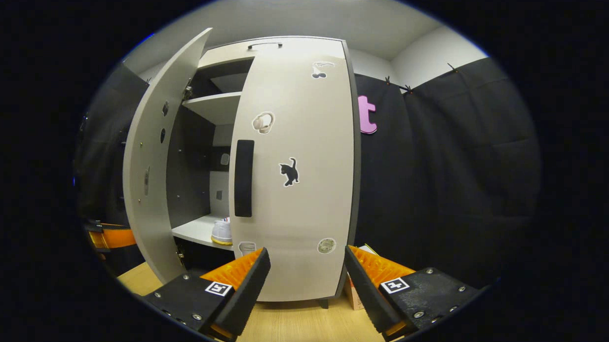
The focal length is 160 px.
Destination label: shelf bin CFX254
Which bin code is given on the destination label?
The bin code on the destination label is CFX254.

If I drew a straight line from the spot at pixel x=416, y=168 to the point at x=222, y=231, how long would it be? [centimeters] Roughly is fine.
103 centimeters

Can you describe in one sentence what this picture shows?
A wide-angle view over two gripper fingers shows a pale cabinet covered with a few stickers, with one door open, standing in front of black curtains.

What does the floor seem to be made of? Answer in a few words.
Light wood or wood-look laminate.

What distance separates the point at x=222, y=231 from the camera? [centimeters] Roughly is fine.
33 centimeters

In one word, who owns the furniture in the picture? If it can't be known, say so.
Unknown.

